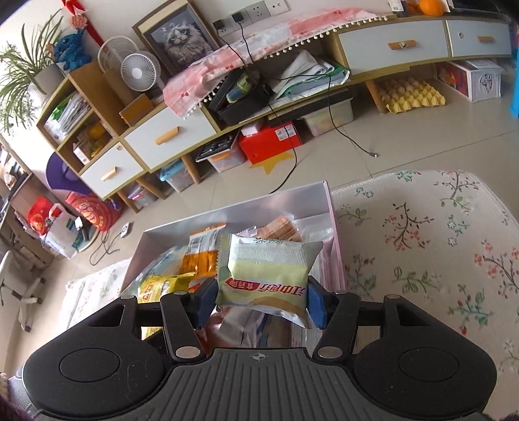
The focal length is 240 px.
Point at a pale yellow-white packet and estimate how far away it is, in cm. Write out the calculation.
Location: (263, 275)
Edge pixels: (260, 310), (272, 239)
Size in the image = sqrt((272 - 260)**2 + (310 - 239)**2) = 72 px
True size ~ 4.2 cm
Distance = focal length * true size / size in the image = 240 * 4.2 / 72 = 14.0 cm
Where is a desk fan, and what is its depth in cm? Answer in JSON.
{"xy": [139, 67], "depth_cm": 74.2}
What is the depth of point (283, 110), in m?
0.817
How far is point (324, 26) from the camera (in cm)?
58.1
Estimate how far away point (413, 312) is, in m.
0.070
